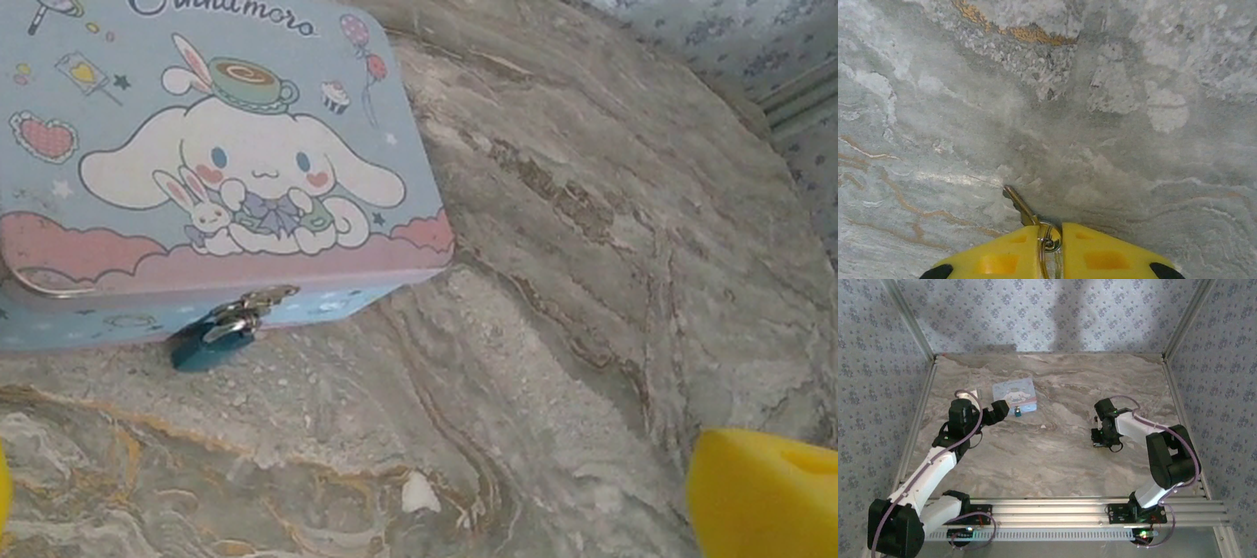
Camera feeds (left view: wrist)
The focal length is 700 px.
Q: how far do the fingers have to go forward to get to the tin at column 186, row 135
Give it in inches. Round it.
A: 6 in more.
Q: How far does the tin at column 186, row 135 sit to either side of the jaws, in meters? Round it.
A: I'd say 0.05 m to the left.
